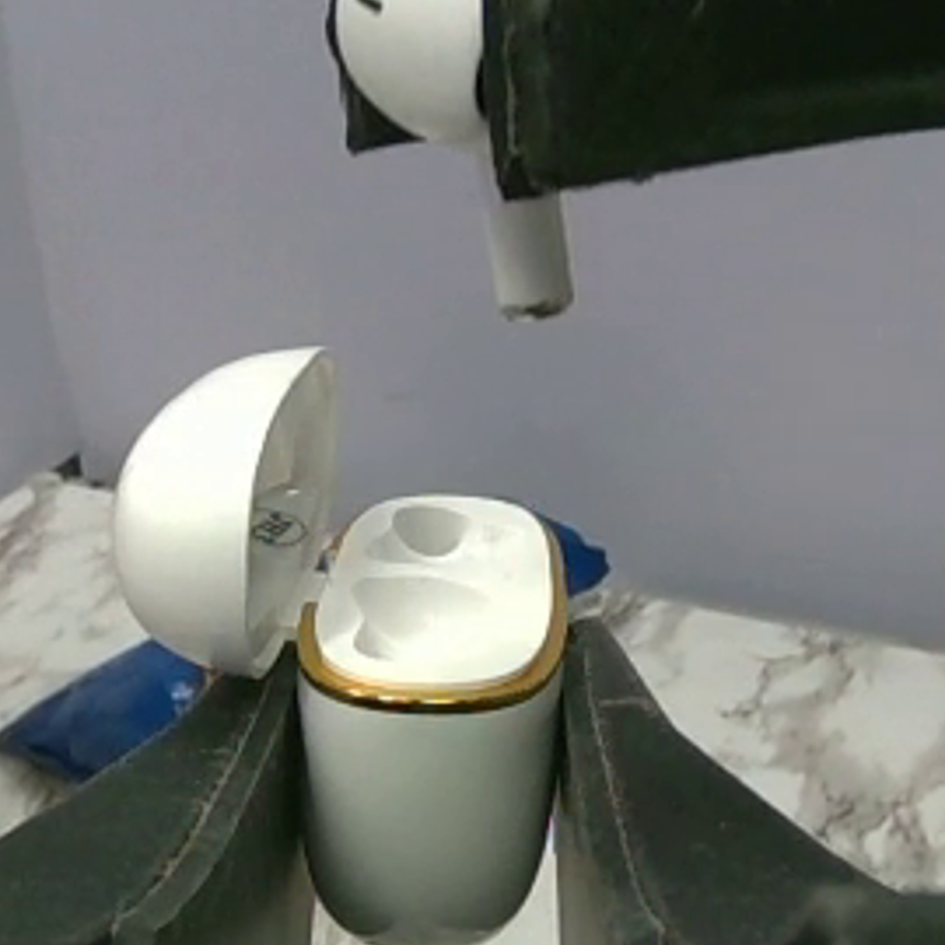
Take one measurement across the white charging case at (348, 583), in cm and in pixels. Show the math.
Actual size: about 5.0 cm
Edge pixels: (210, 372), (536, 870)
Size in the image = sqrt((536 - 210)^2 + (870 - 372)^2) = 595 px
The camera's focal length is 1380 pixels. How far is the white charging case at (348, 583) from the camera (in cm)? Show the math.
Depth = focal length * actual size / size in the image = 1380 * 5.0 / 595 = 11.6 cm
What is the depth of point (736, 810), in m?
0.093
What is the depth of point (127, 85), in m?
0.828
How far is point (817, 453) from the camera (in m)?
0.747
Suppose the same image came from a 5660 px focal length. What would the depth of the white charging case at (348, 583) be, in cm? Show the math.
Depth = focal length * actual size / size in the image = 5660 * 5.0 / 595 = 47.6 cm
